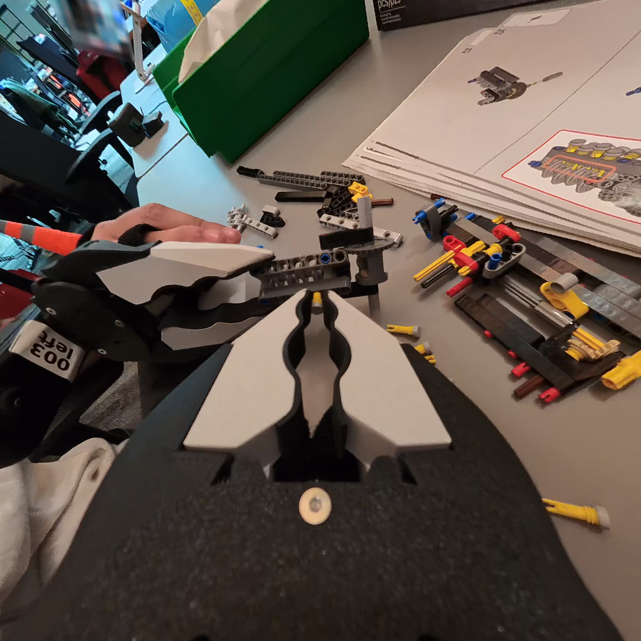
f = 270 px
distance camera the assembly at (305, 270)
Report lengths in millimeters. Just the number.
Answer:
146
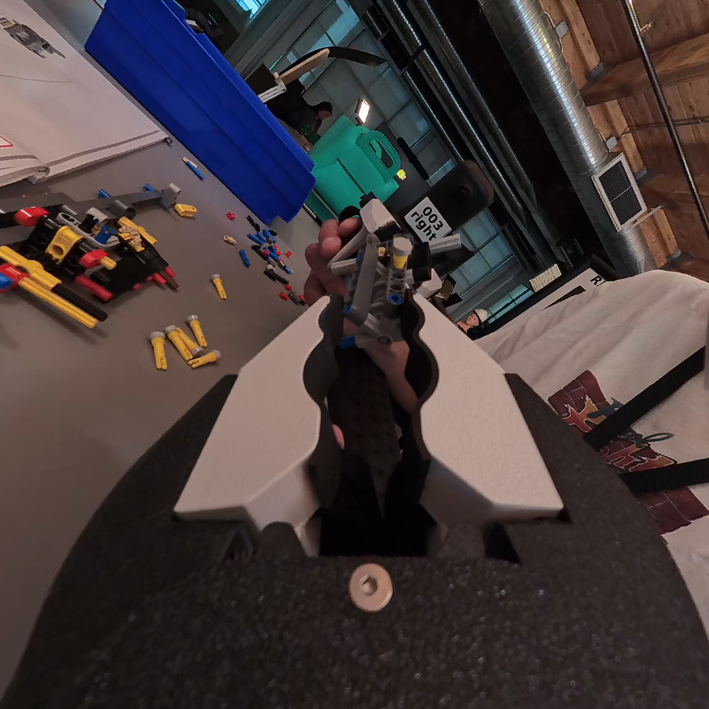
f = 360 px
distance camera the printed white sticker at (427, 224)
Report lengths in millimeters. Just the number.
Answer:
333
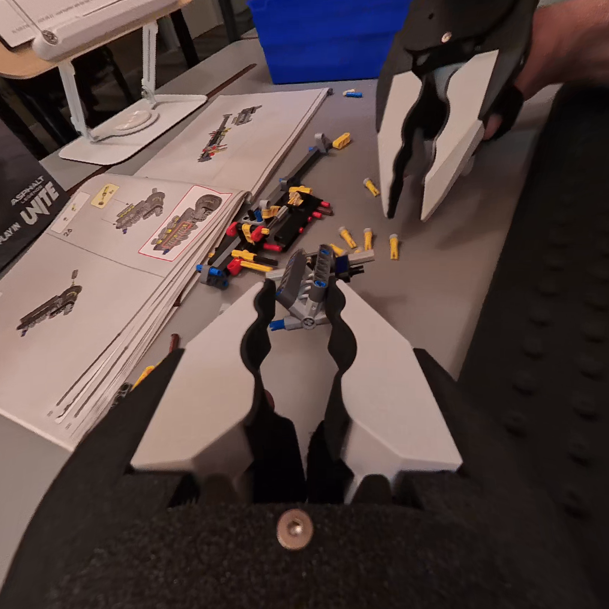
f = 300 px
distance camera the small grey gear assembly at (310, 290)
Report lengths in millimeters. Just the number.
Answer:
137
